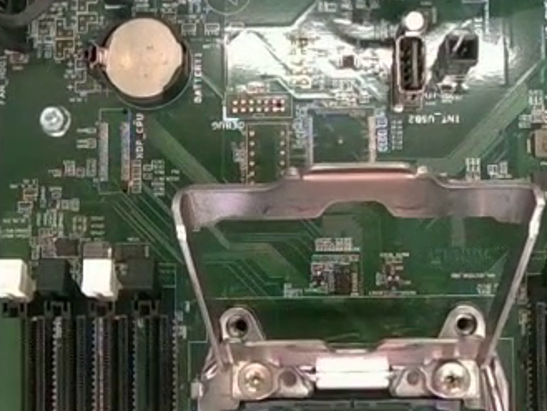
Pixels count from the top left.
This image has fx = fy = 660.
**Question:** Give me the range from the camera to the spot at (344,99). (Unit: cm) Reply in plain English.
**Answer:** The camera sees the spot at (344,99) at a depth of 17 cm.

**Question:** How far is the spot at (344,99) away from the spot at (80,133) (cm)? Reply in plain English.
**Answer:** The estimated distance from the spot at (80,133) to the spot at (344,99) is 7 cm.

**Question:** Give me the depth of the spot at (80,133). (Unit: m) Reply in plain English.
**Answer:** The estimated depth of the spot at (80,133) from the camera is 0.17 m.

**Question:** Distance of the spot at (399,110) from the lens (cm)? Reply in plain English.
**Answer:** The camera is separated from the spot at (399,110) by 17 cm.

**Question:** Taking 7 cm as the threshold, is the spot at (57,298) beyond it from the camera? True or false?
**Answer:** true

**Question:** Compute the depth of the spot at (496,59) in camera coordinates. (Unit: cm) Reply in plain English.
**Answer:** From where the picture was taken, the spot at (496,59) is about 16 cm away.

